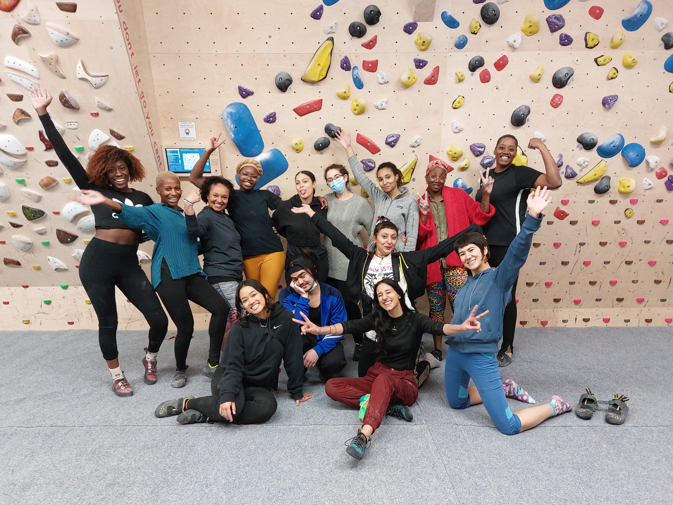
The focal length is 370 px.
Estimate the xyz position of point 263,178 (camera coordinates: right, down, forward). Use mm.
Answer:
(-644, -652, 3279)

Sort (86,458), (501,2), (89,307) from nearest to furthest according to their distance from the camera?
(86,458) → (501,2) → (89,307)

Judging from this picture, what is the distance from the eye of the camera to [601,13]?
2.95 m

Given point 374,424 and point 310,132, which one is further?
point 310,132

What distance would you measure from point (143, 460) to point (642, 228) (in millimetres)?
4228

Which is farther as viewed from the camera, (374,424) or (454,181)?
(454,181)

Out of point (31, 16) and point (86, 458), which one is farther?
point (31, 16)

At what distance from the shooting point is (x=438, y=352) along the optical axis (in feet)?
9.78

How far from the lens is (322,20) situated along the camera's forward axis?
9.75 feet

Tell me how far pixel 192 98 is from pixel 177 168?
601 millimetres

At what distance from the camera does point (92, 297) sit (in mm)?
2311

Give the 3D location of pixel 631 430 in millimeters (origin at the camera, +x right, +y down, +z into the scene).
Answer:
(1648, 996, 2074)

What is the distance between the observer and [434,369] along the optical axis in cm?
280

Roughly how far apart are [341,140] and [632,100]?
2.47m

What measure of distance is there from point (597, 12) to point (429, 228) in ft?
7.25

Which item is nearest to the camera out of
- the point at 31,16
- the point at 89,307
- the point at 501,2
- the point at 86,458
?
the point at 86,458

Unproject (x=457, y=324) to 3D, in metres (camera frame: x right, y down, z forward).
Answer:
(0.69, 0.41, 2.11)

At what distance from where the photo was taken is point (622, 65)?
10.0 feet

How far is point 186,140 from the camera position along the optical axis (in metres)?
3.18

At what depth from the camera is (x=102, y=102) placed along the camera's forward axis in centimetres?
277

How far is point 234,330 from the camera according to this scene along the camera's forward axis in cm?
216

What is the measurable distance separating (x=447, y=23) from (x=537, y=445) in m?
3.03

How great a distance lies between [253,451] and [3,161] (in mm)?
2847
